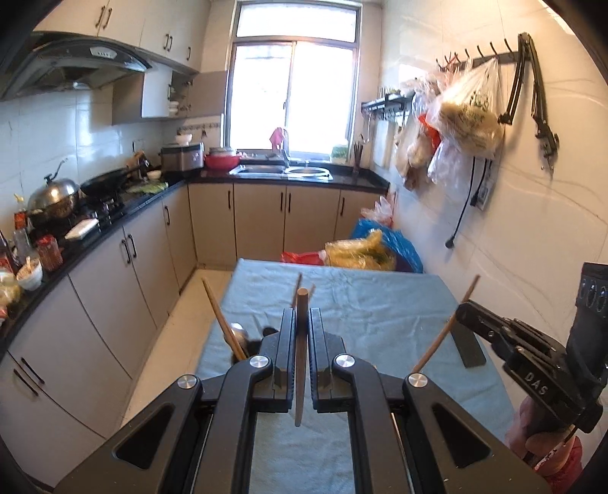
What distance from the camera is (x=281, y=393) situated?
0.068 meters

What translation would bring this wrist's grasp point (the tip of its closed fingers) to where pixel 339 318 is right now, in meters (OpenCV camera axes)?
(0.091, 0.122, 0.425)

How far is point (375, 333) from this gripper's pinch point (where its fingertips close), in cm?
45.3

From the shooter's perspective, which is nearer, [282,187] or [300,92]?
[282,187]

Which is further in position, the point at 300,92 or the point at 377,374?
the point at 300,92

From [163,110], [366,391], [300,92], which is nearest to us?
[366,391]

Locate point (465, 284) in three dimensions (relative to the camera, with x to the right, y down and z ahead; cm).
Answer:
(61.1, 11.1, 71.4)

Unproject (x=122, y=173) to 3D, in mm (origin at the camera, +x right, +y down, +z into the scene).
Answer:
(-945, -427, 905)

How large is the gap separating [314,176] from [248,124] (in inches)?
36.58

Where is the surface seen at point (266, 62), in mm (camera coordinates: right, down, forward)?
(-324, -1775, 1593)

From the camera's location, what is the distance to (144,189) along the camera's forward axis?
117.7 cm

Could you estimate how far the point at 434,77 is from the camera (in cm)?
63.1

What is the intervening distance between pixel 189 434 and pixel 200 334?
56.68 inches

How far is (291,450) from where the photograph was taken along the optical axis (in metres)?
0.273

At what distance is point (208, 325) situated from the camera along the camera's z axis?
1364mm

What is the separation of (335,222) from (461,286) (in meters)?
1.059

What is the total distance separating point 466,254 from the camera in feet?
2.352

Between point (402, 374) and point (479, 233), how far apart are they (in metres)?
0.578

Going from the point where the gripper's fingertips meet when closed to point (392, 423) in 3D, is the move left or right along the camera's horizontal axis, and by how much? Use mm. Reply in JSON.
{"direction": "right", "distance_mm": 25}

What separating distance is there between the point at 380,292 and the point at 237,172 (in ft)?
4.589

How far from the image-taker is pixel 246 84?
5.576 ft

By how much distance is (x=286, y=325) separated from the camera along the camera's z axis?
4.13 inches

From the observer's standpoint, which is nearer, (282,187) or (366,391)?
(366,391)

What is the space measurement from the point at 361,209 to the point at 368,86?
3.958 feet

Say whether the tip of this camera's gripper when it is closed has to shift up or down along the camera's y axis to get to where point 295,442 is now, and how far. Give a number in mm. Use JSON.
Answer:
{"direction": "down", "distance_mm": 268}

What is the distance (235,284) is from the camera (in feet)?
2.067

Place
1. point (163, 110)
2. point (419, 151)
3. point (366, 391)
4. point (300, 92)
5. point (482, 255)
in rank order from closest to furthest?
point (366, 391) → point (482, 255) → point (419, 151) → point (163, 110) → point (300, 92)
